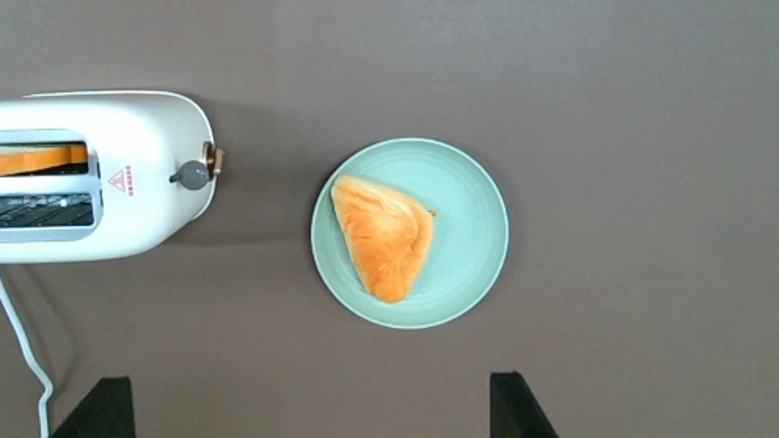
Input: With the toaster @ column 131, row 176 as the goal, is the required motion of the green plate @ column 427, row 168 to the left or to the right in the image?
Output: Left.
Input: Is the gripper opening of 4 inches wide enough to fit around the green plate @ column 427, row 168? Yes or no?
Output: No.
